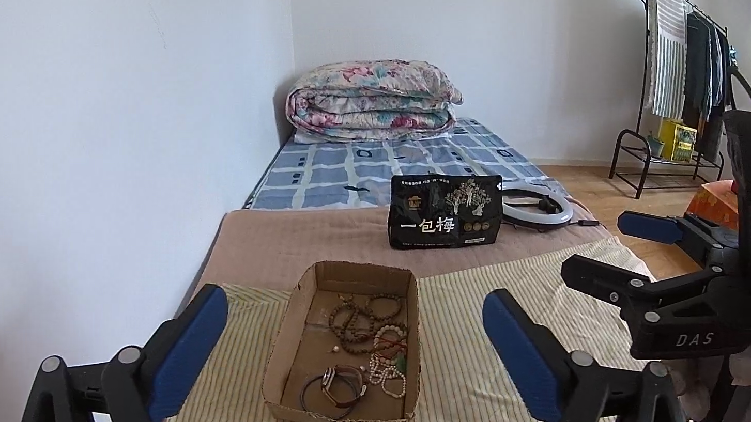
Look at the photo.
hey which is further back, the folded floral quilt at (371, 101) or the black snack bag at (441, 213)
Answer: the folded floral quilt
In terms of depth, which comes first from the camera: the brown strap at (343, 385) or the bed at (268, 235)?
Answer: the brown strap
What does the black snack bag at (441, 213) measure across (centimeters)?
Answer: 15.1 centimeters
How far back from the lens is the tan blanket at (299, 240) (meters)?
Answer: 0.674 meters
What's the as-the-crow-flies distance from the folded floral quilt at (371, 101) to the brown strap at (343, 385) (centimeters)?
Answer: 112.2 centimeters
